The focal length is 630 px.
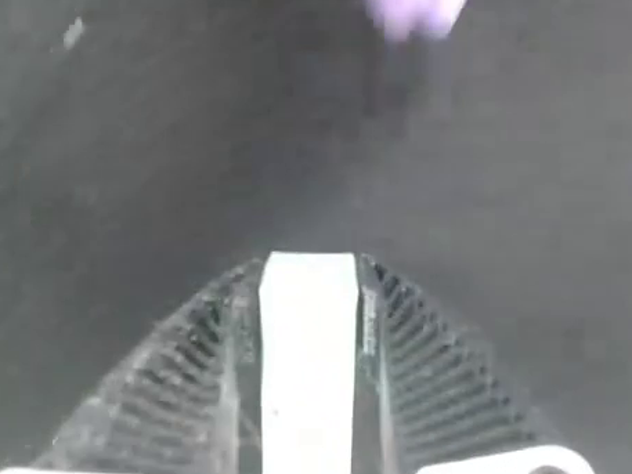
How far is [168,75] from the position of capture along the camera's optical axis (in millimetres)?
171

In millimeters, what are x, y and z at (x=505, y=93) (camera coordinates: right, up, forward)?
(56, 43, 182)

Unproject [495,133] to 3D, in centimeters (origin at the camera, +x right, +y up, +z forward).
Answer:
(5.4, 3.1, 18.3)

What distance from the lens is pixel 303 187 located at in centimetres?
17.9

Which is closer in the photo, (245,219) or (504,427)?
(504,427)

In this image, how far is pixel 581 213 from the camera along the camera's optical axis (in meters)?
0.190

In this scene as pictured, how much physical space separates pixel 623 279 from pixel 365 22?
113 millimetres

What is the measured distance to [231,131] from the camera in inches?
6.89

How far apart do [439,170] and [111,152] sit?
0.302 ft

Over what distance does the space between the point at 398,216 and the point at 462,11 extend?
0.063 meters

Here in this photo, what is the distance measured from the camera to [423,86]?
0.587ft

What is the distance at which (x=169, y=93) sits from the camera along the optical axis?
0.172 m

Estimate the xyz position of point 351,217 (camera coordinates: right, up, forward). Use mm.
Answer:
(10, 6, 182)

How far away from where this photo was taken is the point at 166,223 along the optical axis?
17.7 centimetres

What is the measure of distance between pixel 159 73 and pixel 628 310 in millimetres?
158

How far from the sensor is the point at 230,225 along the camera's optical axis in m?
0.178

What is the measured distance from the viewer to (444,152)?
18.2 centimetres

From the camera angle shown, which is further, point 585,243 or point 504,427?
point 585,243

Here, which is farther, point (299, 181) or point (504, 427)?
point (299, 181)

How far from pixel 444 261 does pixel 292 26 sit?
0.267 ft

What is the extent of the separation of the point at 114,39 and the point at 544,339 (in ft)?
0.499
